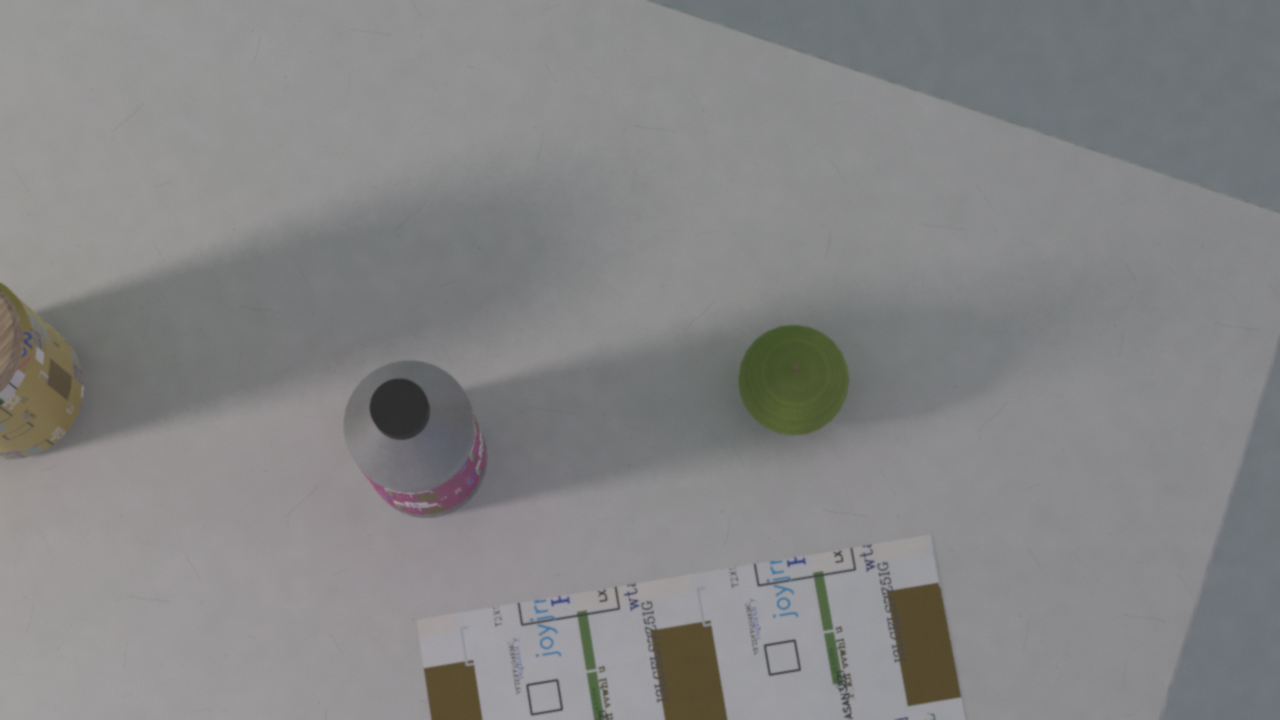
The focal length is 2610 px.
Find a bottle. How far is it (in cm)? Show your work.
Pixel: (416, 438)
Opposite edges: (363, 471), (470, 407)
Span in the image = √((470 - 363)² + (471 - 407)²) = 125 px
Real span ≈ 6.6 cm
Depth = focal length · real span / span in the image = 2610 · 6.6 / 125 = 137.8 cm
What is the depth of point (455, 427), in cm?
137.0
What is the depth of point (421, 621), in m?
1.480
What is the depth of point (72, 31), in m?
1.550
